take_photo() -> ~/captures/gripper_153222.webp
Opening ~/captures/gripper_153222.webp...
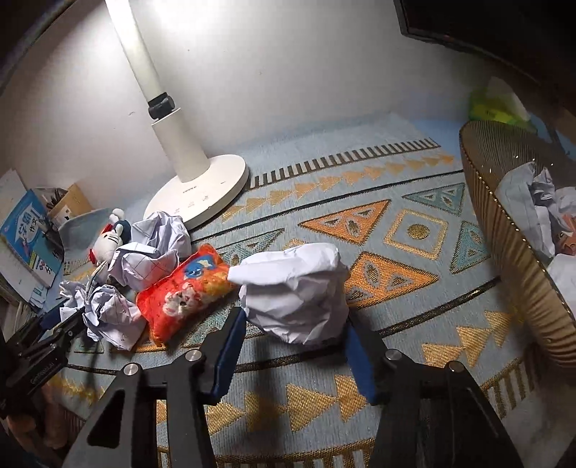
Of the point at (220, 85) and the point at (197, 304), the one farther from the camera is the point at (220, 85).
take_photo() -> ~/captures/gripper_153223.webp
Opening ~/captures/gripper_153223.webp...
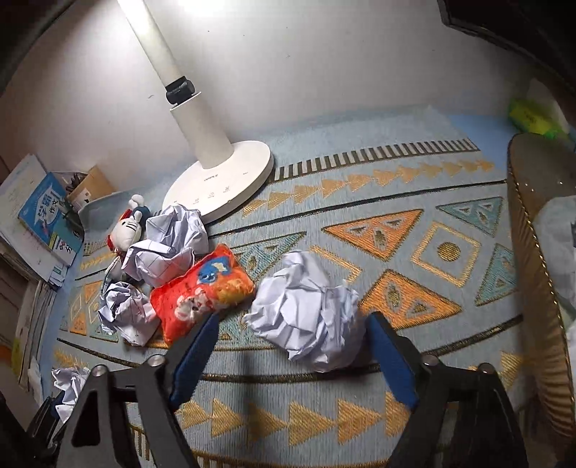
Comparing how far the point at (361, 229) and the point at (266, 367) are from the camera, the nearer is the point at (266, 367).
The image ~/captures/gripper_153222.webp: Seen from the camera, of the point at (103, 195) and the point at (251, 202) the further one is the point at (103, 195).
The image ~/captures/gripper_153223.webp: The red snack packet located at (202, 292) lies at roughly 14 centimetres from the camera.
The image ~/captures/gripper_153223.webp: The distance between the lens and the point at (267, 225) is 19 centimetres.
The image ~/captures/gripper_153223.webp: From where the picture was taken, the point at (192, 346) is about 8 centimetres away.
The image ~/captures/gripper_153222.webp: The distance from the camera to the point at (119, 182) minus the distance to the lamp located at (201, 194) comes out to 7 centimetres.
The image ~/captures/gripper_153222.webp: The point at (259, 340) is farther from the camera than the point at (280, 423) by 4 centimetres.
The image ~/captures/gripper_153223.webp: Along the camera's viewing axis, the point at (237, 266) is 16 centimetres out.
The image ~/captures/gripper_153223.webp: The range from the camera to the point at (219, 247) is 17 centimetres.
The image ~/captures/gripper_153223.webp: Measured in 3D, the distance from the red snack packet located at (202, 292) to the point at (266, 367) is 6 centimetres.
